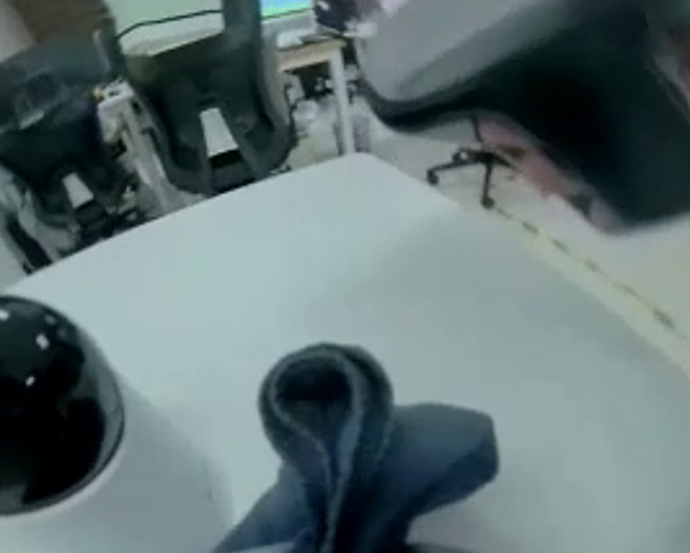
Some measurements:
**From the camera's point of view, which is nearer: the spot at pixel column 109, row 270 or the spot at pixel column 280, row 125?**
the spot at pixel column 109, row 270

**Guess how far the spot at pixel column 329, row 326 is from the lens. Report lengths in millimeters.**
207 millimeters

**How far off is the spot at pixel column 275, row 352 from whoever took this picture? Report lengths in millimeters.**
196 millimeters

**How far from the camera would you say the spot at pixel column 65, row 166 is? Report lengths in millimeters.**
1452 millimeters

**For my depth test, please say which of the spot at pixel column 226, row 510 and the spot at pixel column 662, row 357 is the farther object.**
the spot at pixel column 662, row 357

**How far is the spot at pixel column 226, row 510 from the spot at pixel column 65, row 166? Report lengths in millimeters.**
1838 millimeters

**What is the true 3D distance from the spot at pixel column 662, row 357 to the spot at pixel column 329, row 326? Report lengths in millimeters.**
174 millimeters

